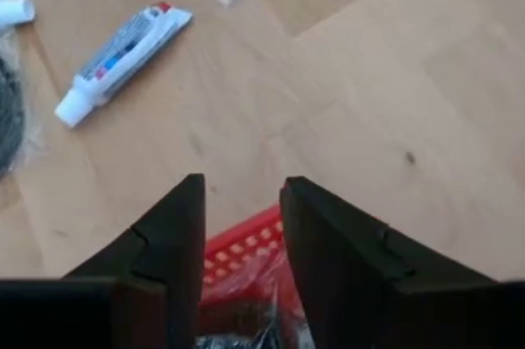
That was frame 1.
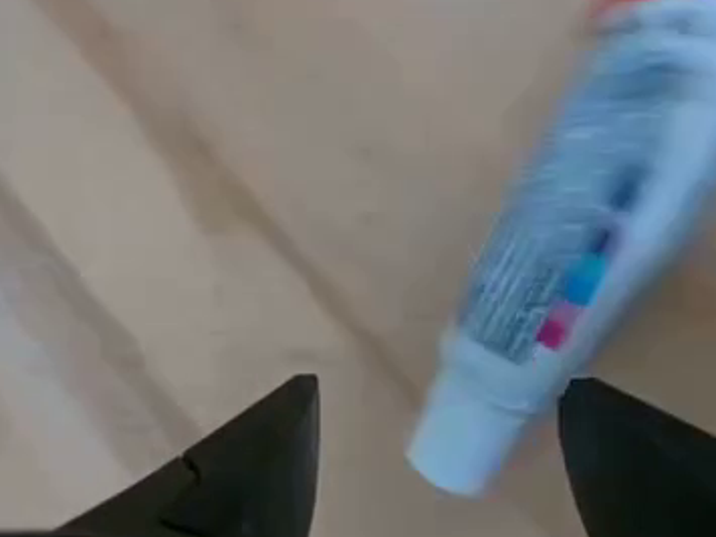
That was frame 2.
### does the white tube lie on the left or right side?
right

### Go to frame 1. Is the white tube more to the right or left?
left

